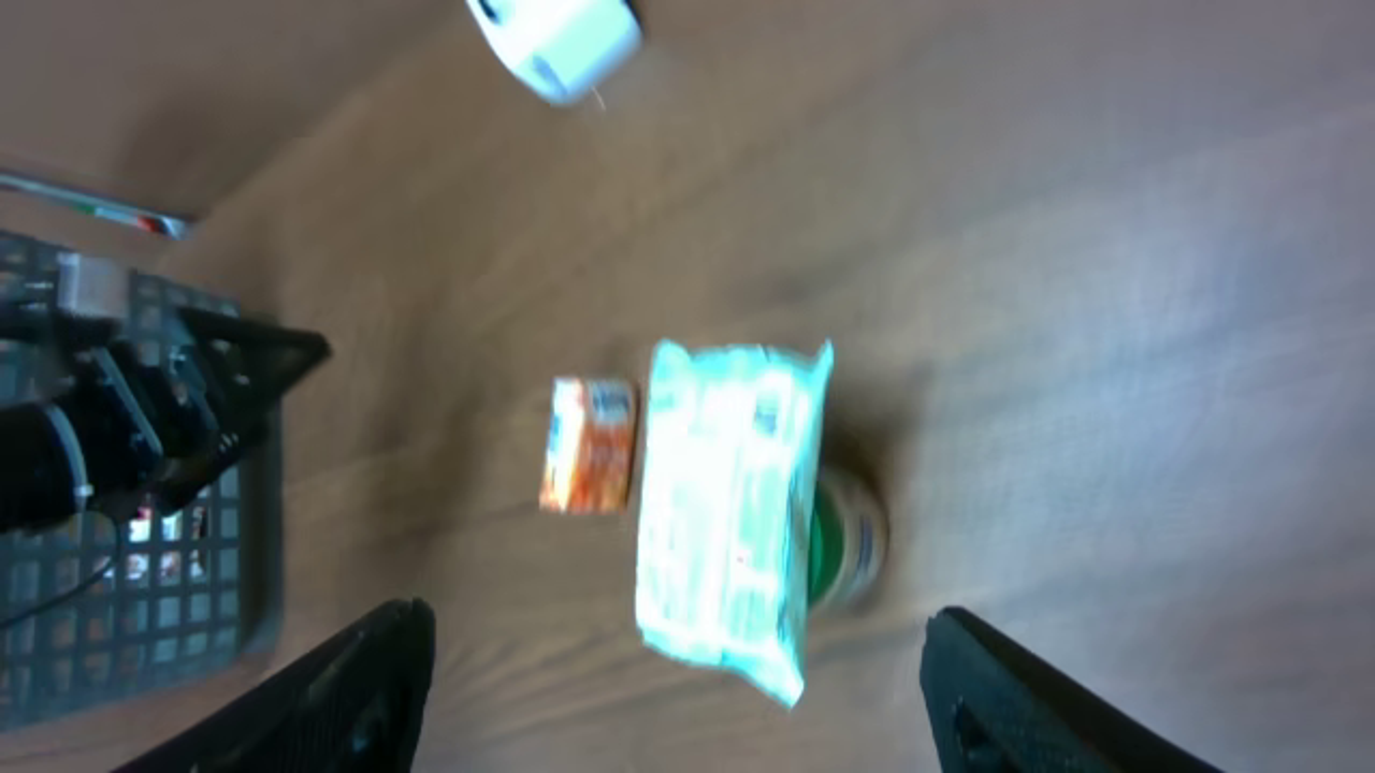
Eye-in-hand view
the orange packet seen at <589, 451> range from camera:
402 mm.
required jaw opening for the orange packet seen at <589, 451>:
52 mm.
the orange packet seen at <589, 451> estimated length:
77 mm.
